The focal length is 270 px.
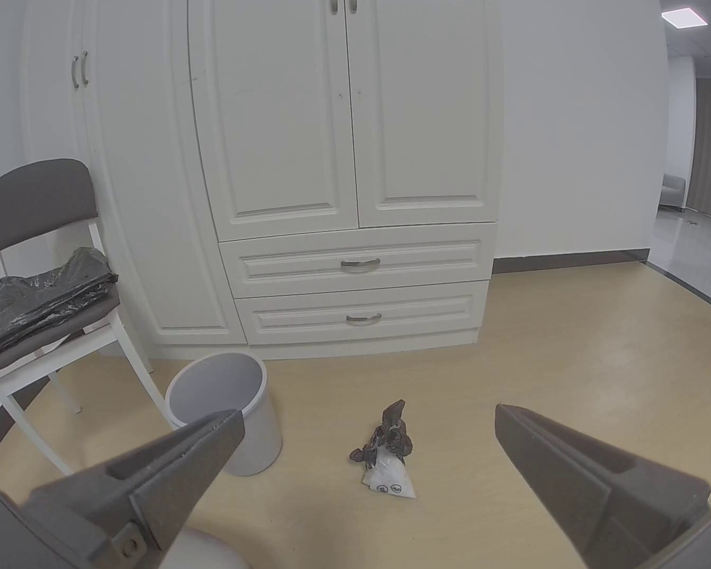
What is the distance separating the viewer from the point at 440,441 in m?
0.611

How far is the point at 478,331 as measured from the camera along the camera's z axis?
0.988 meters

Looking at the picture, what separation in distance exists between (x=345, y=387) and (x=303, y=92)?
2.668 feet

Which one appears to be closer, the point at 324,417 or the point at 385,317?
the point at 324,417

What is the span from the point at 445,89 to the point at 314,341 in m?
0.820

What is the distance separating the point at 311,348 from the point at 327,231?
41.3 centimetres

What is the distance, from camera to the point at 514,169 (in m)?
1.126

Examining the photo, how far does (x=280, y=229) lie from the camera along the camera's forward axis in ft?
2.332

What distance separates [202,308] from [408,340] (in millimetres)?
692

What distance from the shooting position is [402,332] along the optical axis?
0.879m

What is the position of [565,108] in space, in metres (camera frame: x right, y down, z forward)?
(1.027, -0.857, 0.970)

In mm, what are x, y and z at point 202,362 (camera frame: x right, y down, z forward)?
(-366, 186, 593)

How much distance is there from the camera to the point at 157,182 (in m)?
0.632

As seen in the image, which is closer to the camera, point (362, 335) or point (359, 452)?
point (359, 452)

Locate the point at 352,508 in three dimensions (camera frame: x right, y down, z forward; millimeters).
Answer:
(-9, 474, 485)

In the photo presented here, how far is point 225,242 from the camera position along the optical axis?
72.3cm

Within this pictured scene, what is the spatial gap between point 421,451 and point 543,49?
167.9 centimetres

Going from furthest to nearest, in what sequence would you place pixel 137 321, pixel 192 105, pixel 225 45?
pixel 137 321
pixel 192 105
pixel 225 45

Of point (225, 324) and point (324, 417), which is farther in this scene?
point (225, 324)

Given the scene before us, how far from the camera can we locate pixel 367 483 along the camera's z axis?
51.0 centimetres

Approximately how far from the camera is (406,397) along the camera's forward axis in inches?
29.68

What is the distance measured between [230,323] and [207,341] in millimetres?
136

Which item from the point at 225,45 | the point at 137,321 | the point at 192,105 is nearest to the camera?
the point at 225,45
